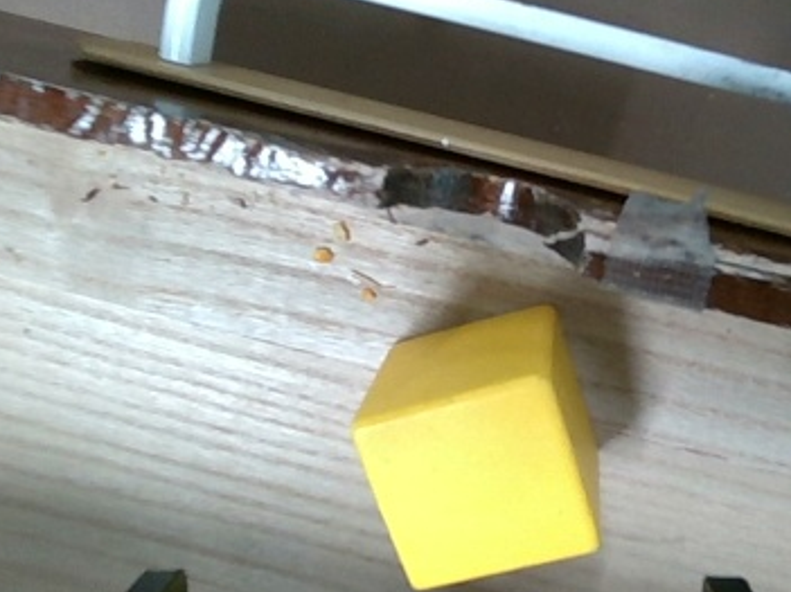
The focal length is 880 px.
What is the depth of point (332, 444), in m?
0.263
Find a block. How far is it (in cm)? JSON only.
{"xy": [472, 424], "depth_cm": 20.1}
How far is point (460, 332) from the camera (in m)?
0.240
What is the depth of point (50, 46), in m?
0.206
